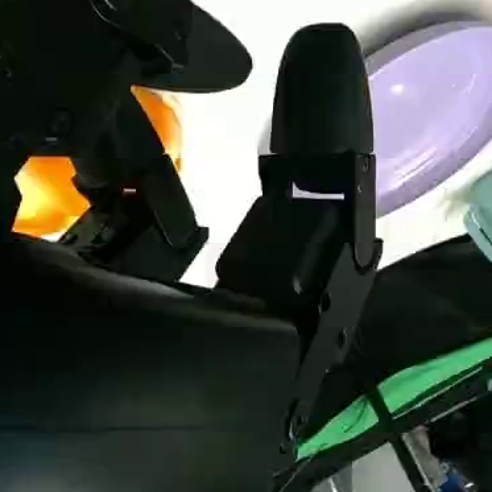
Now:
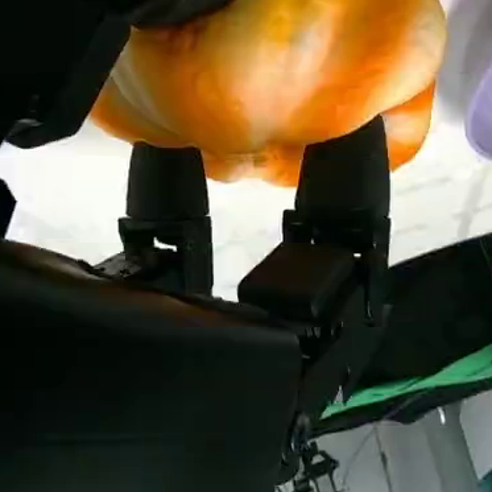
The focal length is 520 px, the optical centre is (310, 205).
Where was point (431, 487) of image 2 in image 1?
out of view
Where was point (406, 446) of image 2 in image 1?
out of view
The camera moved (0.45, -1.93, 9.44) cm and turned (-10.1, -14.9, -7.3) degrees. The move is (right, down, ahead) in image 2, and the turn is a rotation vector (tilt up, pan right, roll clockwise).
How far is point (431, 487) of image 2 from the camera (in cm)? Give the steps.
Same point in image 1: out of view, so can't triangulate
Depth by eye ≈ 152.6 cm
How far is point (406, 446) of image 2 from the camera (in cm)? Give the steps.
Same point in image 1: out of view, so can't triangulate
Depth by eye ≈ 156.1 cm
